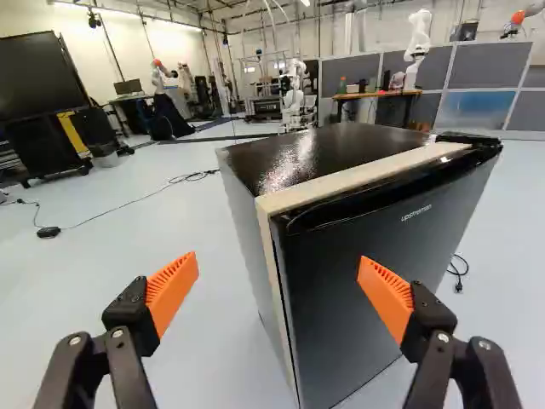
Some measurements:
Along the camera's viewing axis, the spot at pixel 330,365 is 47.2 cm out.
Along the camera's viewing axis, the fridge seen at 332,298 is 33.9 cm out.
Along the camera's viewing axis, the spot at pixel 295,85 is 246.5 cm out.
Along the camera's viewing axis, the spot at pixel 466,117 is 275.5 cm out.
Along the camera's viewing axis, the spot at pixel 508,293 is 92.5 cm out.
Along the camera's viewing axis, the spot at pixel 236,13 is 652.7 cm out.
